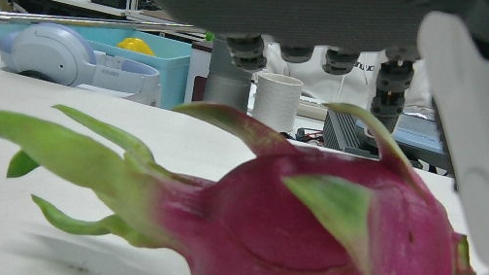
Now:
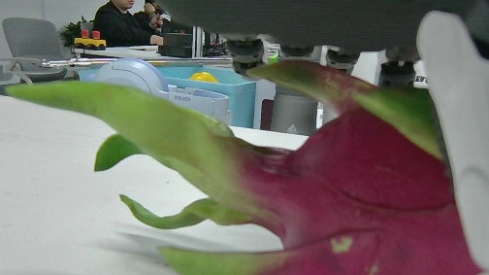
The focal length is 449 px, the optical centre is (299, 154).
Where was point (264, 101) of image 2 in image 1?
[197, 77]
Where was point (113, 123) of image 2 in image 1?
[32, 153]
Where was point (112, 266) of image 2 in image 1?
[22, 272]
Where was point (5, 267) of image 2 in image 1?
out of view
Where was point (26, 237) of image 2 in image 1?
out of view
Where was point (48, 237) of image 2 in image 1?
out of view
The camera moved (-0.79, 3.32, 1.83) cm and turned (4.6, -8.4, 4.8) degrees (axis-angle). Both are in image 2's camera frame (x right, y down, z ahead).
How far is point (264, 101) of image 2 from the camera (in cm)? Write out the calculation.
Same point in image 1: (197, 77)
Lens distortion: small
Corrected for the turn = (197, 77) rotated by (-4.6, 8.4, -4.8) degrees = (261, 121)
Disparity in y = 121 - 101 = 20 px
Pixels from centre = 121 - 154 = -33 px
Depth = (focal length * move down - pixels from centre * move ahead) / disparity = (449 * 3.32 - (-33) * 1.83) / 20 = (1490.68 - (-60.39)) / 20 = 1551.07 / 20 = 77.6 cm
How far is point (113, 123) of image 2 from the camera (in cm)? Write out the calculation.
Same point in image 1: (32, 153)
Lens distortion: small
Corrected for the turn = (32, 153) rotated by (-4.6, 8.4, -4.8) degrees = (116, 206)
Disparity in y = 206 - 123 = 83 px
Pixels from centre = 206 - 154 = 52 px
Depth = (focal length * move down - pixels from centre * move ahead) / disparity = (449 * 3.32 - 52 * 1.83) / 83 = (1490.68 - 95.16) / 83 = 1395.52 / 83 = 16.8 cm
